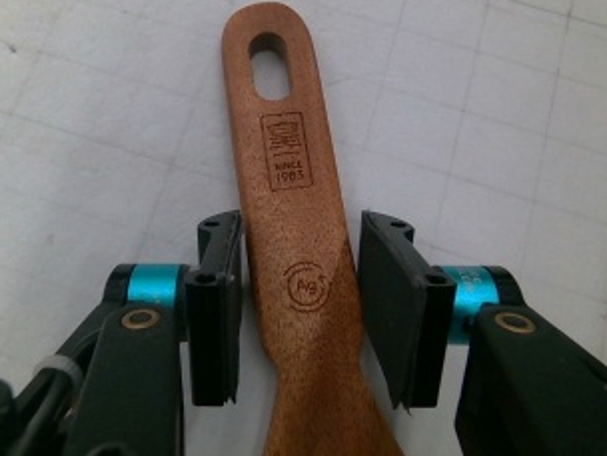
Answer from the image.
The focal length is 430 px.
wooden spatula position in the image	x=298, y=249
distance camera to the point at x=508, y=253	119 millimeters
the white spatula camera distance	White spatula not found
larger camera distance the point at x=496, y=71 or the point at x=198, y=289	The point at x=496, y=71
